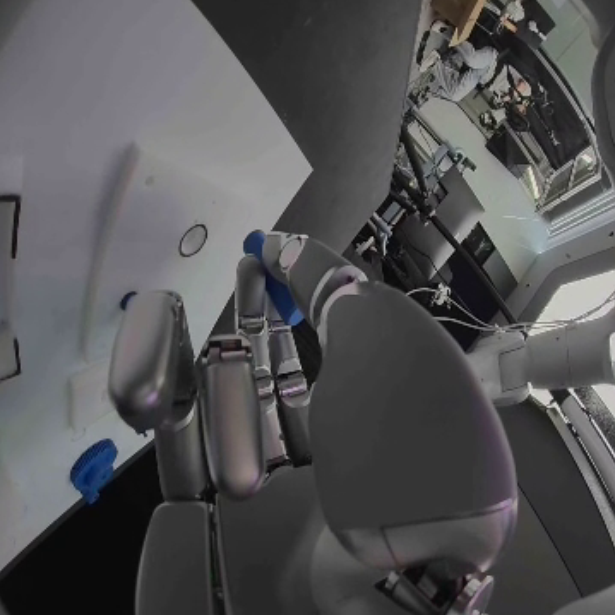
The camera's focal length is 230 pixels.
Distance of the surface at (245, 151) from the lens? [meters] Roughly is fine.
Seen from the camera, the surface at (245, 151) lies at a depth of 0.13 m.
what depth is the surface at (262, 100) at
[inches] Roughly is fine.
Seen from the camera, the surface at (262, 100) lies at a depth of 5 in.
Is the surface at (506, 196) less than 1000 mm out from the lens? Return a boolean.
False
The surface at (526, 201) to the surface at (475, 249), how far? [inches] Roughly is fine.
From the surface at (526, 201) to the surface at (475, 249) it is 39 in.
